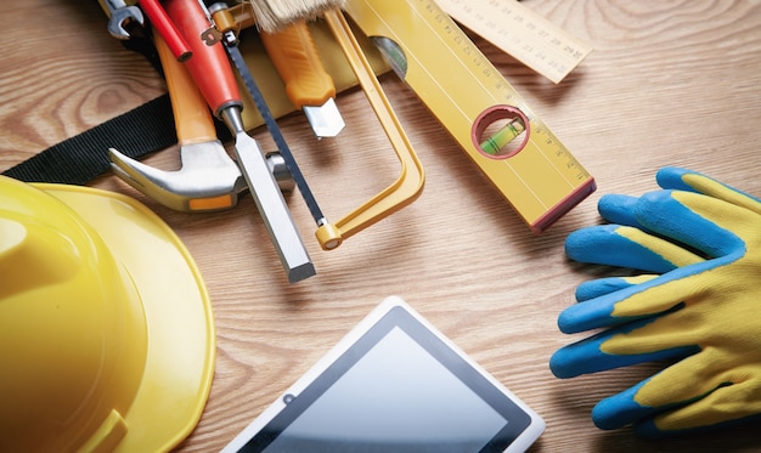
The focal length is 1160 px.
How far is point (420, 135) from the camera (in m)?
0.87
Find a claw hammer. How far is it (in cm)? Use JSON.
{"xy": [195, 153], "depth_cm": 81.7}
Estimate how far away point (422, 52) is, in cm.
85.8
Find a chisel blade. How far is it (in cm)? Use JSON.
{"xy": [272, 209], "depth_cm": 78.7}
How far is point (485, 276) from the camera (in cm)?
82.6
